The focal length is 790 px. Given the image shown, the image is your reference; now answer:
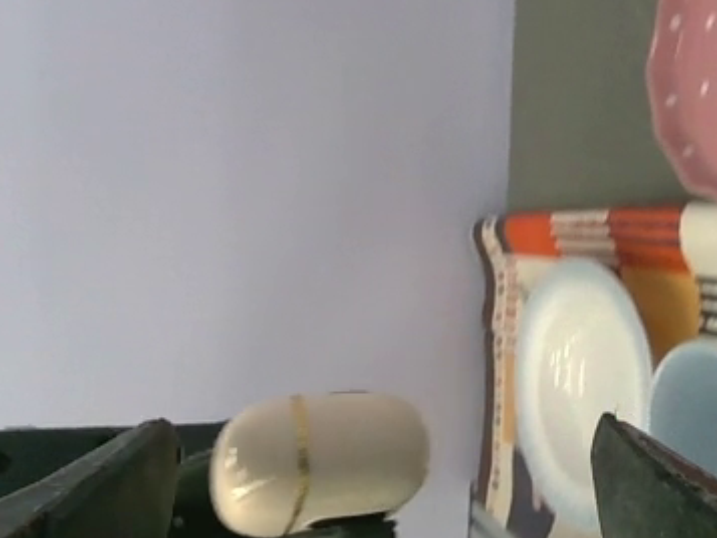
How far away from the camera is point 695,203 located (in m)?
0.500

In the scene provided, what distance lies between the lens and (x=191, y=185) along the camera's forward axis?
783 millimetres

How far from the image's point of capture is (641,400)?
52.0cm

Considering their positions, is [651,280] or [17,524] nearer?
[17,524]

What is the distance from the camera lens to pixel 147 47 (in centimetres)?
76.4

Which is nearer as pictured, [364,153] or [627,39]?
[627,39]

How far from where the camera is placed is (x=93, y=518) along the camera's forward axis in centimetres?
10.5

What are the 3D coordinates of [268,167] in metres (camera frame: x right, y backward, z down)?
(-0.089, -0.800, -0.100)

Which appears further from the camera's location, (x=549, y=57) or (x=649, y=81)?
(x=549, y=57)

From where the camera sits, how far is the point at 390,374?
85.1cm

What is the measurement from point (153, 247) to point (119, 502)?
2.249 ft

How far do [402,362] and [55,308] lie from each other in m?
0.354

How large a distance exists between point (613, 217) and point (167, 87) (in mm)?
436

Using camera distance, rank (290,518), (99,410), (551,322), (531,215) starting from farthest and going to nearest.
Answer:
(99,410)
(531,215)
(551,322)
(290,518)

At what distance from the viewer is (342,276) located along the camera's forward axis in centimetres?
82.8

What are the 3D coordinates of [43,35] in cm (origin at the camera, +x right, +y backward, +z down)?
(-28.4, -74.1, -21.0)

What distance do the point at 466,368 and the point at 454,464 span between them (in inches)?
4.42

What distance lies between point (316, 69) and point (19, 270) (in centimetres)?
34.3

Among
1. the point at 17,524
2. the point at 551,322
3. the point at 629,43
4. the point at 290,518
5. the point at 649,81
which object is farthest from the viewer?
the point at 551,322

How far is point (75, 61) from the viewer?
2.457ft

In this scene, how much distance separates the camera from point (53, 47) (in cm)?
74.4

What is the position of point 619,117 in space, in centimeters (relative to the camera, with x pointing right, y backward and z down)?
(20.5, -61.5, -11.9)

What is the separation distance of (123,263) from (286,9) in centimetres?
29.5
